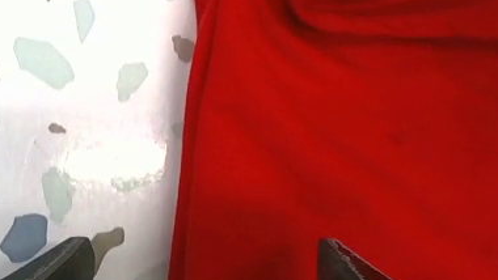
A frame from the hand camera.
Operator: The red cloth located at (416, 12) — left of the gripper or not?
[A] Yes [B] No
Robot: B
